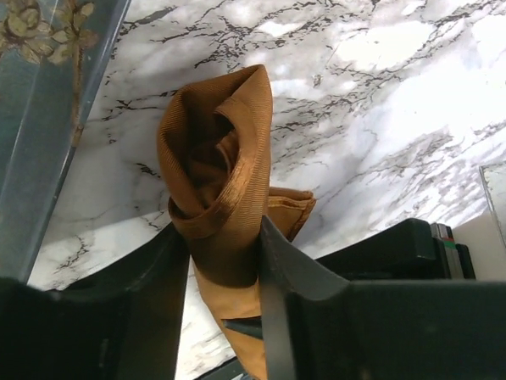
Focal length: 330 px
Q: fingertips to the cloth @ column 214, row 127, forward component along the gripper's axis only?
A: I'd say 0.012 metres.
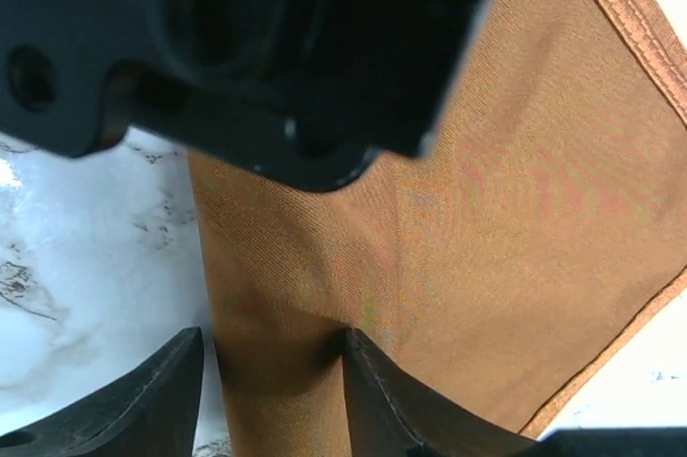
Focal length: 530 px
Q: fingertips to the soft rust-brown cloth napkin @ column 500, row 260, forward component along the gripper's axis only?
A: I'd say 0.030 metres.
